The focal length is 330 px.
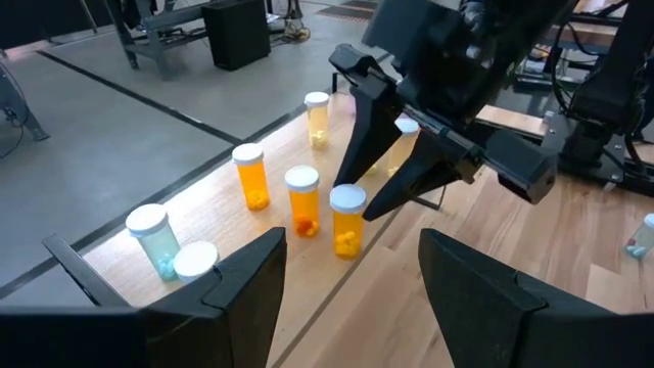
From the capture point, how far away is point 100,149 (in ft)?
7.127

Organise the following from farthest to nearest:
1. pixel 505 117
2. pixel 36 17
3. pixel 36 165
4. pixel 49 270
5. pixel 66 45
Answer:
pixel 66 45 → pixel 36 17 → pixel 36 165 → pixel 49 270 → pixel 505 117

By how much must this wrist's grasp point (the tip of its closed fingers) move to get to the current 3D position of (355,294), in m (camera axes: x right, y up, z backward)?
(0.022, -0.114, -0.295)

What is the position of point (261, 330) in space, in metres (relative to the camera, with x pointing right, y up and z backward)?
(-0.016, -0.034, -0.077)

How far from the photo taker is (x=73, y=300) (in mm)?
1356

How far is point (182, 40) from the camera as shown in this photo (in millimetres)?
3068

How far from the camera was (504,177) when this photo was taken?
21.8 cm

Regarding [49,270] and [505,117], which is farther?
[49,270]

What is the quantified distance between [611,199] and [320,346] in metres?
0.503

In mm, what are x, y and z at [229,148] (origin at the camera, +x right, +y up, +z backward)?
(-637, 242, -2114)

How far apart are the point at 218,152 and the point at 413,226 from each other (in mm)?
1832

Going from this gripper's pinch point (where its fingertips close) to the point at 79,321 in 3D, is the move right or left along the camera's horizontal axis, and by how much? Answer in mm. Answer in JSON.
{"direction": "left", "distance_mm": 36}

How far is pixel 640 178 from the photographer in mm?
519

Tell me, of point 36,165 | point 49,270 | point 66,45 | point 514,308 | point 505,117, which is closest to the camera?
point 514,308

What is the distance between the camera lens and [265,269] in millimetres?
78

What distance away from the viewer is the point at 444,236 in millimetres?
98

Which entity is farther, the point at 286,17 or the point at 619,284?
the point at 286,17

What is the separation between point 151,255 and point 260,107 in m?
2.432

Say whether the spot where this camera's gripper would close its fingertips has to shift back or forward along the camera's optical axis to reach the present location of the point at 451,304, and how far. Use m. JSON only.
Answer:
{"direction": "back", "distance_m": 0.023}

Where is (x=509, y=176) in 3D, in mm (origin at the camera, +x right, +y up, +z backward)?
(114, 6, -208)

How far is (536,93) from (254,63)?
7.908ft

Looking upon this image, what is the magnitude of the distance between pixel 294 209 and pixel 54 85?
3.782m

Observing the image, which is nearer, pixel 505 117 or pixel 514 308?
pixel 514 308

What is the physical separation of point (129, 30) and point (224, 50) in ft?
3.470

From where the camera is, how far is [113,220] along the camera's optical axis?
1.684 meters

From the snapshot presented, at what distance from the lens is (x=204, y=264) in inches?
7.65

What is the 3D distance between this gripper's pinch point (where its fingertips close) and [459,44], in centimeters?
15.7
